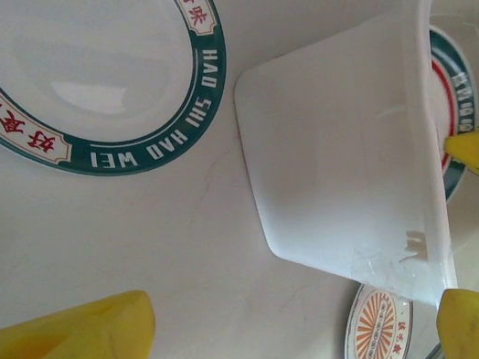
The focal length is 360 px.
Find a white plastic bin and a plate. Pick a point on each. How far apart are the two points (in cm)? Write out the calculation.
White plastic bin: at (345, 121), depth ≈ 24.9 cm
Plate: at (111, 47), depth ≈ 23.8 cm
Offset across the image ≈ 16.5 cm
Depth offset = 24.9 - 23.8 = 1.1 cm
Straight-line distance = √(offset across the image² + depth offset²) = √(16.5² + 1.1²) = 16.5 cm
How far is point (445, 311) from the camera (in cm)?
9.0
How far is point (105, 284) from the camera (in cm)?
23.4
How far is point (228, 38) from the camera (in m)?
0.310
